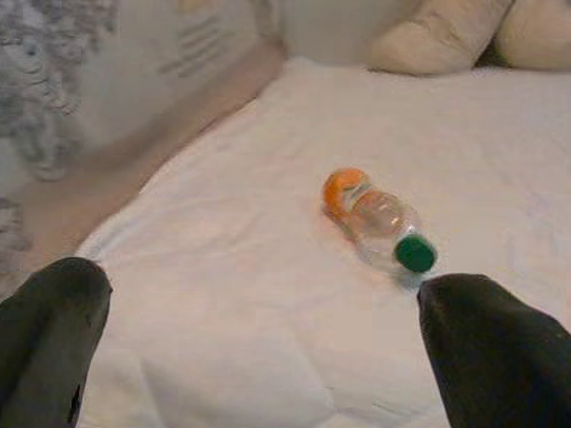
If you covered the left half of this photo with your hand, would most of the pillow near [452, 28] still be visible?
Yes.

Which side of the pillow near [452, 28] do I nudge, right or left, so it ends up farther from the middle of the image?
Left.

